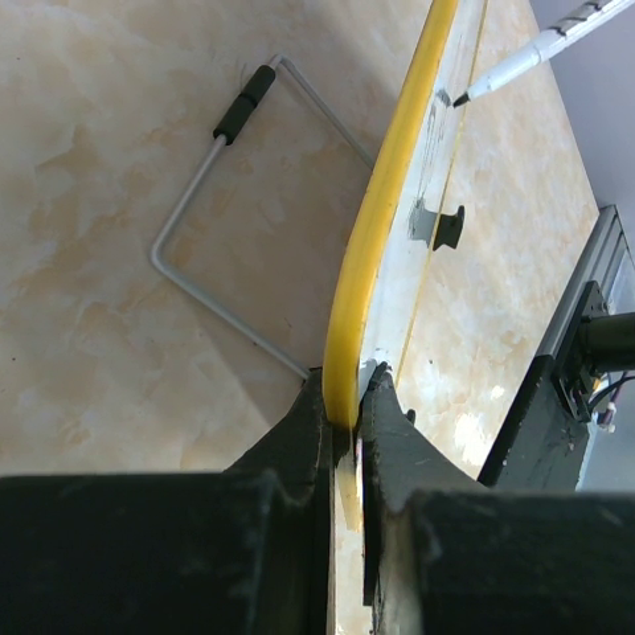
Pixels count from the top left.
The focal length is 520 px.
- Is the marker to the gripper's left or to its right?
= right
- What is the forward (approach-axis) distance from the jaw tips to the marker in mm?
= 126
